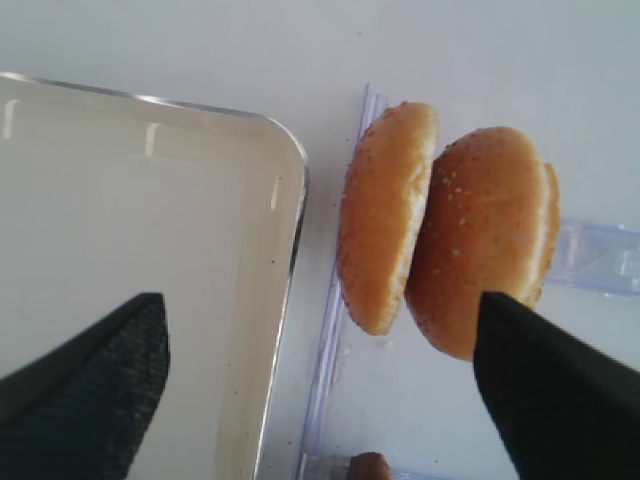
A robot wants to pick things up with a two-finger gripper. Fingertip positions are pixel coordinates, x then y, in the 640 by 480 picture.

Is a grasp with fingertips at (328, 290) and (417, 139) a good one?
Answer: No

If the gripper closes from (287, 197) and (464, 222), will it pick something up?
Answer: Yes

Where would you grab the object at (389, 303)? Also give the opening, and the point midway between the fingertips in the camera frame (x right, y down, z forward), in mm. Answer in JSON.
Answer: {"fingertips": [[311, 203], [435, 228]], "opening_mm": 48, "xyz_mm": [19, -3, 185]}

